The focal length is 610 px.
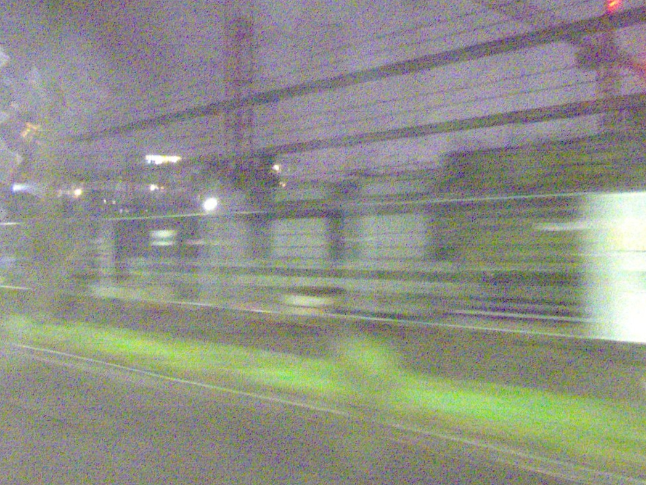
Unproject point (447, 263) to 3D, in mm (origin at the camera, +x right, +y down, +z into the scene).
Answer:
(3788, 618, 19374)

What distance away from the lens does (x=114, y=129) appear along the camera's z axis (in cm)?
2786

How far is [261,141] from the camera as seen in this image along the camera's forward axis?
22468mm

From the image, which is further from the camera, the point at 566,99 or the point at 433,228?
the point at 433,228

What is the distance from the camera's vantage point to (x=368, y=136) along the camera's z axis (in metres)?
19.7

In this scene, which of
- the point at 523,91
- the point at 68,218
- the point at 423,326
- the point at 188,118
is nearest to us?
the point at 423,326

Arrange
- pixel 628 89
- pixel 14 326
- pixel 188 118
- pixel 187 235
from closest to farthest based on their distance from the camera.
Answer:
pixel 14 326 < pixel 628 89 < pixel 188 118 < pixel 187 235

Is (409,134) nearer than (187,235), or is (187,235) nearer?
(409,134)

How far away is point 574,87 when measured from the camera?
1623 cm

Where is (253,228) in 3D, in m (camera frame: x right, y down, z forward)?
(-2.79, -0.54, 24.42)

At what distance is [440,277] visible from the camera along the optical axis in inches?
767

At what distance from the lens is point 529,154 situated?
1780cm

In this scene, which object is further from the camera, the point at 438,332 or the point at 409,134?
the point at 409,134

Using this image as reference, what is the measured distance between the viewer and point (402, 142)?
762 inches

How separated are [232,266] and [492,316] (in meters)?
13.6

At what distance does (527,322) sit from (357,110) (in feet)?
30.7

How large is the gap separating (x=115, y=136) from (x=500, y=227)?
18116 millimetres

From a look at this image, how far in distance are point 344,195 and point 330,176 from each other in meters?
1.46

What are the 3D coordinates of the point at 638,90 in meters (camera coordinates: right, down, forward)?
(7.52, -3.55, 15.45)

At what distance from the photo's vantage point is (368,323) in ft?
32.2

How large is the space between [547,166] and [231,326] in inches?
430

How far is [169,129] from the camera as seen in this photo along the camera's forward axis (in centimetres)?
2659

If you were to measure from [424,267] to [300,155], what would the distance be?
19.8ft
